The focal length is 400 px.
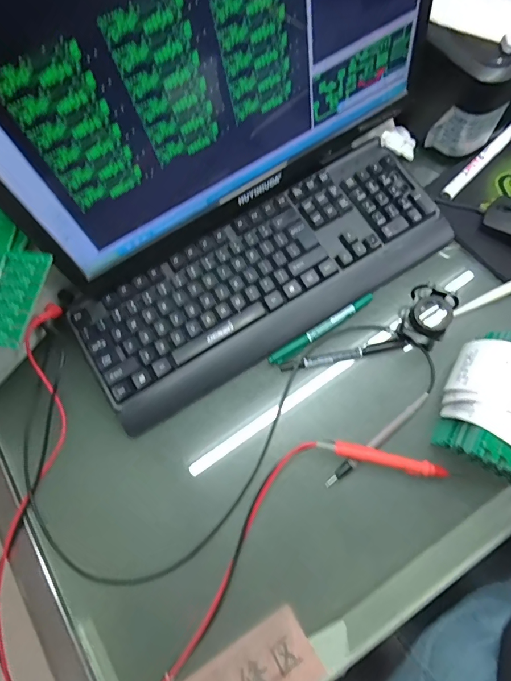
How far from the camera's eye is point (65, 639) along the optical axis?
0.384 meters

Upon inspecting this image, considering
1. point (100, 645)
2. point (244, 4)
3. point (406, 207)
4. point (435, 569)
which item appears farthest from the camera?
point (406, 207)

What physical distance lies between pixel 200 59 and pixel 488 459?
1.329ft

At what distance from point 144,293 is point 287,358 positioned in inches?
6.91

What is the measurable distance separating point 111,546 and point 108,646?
8.5 cm

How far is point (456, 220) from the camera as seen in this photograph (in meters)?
0.500

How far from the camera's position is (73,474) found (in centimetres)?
42.7

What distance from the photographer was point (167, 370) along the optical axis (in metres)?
0.434

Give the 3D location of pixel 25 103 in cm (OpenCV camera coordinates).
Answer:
(-15.8, -16.3, 27.9)

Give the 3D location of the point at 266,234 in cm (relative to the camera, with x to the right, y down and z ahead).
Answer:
(1.3, -12.3, 47.1)

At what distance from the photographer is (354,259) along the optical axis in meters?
0.465

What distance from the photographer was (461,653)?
402 millimetres

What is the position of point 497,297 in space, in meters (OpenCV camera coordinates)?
(0.275, -0.050, 0.461)

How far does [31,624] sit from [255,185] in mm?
497

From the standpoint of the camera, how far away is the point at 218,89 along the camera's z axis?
0.347 metres

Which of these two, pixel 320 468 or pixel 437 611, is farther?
pixel 437 611

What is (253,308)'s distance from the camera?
44.9 cm

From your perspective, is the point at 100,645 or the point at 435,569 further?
the point at 435,569

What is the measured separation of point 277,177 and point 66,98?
0.228m

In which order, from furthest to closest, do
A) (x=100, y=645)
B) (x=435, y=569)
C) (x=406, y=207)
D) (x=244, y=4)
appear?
(x=406, y=207), (x=435, y=569), (x=100, y=645), (x=244, y=4)

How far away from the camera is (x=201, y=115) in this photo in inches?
13.94

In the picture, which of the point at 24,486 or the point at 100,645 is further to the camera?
the point at 24,486

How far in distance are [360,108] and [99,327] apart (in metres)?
0.376
